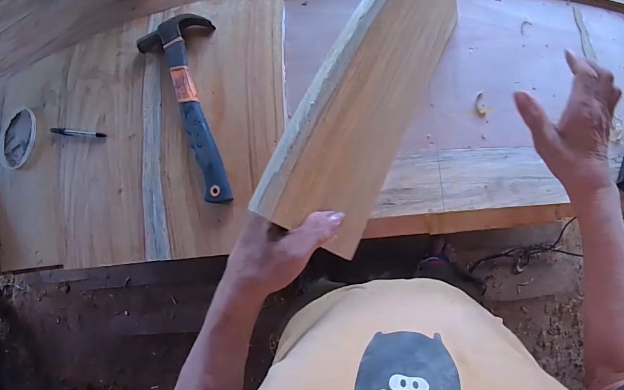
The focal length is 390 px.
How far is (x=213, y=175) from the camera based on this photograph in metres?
0.524

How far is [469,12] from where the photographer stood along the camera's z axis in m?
0.543

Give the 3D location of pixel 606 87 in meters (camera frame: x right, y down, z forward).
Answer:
(0.296, -0.125, 0.303)

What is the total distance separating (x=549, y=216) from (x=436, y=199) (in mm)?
197

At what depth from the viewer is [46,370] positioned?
4.522ft

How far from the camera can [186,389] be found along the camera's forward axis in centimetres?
35.5

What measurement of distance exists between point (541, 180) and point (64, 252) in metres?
0.799

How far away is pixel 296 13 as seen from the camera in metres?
0.576

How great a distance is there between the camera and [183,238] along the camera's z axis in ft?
1.774

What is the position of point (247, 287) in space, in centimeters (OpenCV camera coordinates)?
(-6.0, 8.2, 33.7)

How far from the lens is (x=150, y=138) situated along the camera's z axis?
565 millimetres

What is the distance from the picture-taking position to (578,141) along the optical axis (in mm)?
309

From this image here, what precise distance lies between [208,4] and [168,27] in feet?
0.250

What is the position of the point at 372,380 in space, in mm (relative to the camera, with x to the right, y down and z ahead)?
(38, 125, 235)

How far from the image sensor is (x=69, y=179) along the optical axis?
581 mm
